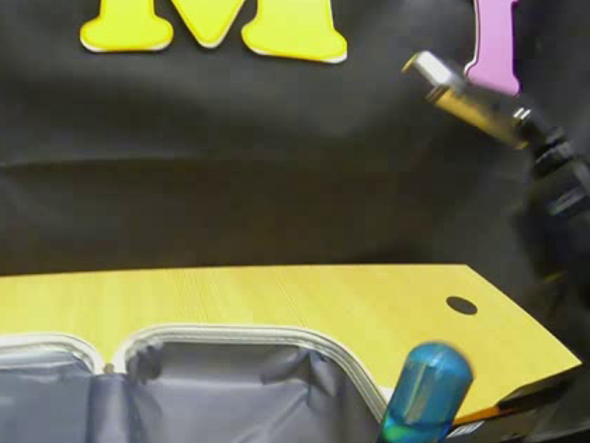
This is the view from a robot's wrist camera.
**Question:** What's the camera's distance to the spot at 20,425, in centimetres?
**Answer:** 24.9 centimeters

**Question:** What's the camera's distance to the table @ 141,297, in centimetres?
**Answer:** 54.0 centimeters

**Question:** What's the camera's distance to the spot at 233,104, in centimetres?
**Answer:** 56.9 centimeters

**Question:** What's the camera's distance to the spot at 202,179, in centimetres?
**Answer:** 59.1 centimeters

